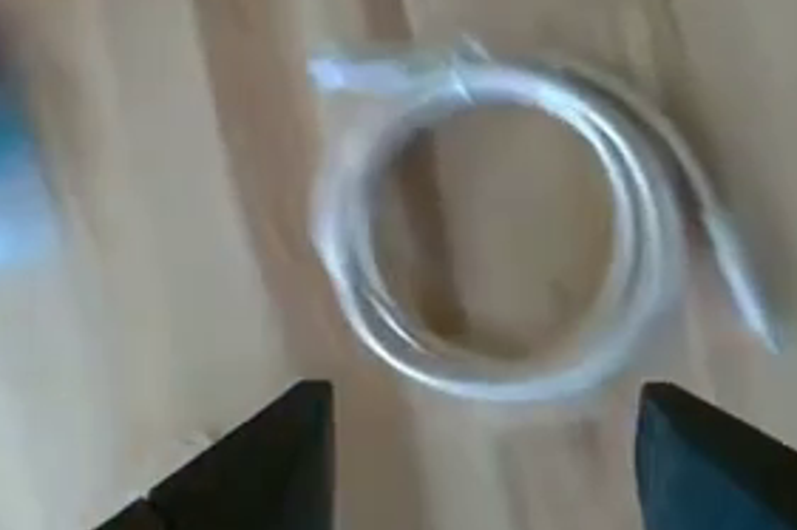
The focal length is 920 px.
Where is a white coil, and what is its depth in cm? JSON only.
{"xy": [659, 185], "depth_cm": 33.6}
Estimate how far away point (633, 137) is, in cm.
33.7
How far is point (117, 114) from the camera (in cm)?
40.0
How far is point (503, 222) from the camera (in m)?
0.367
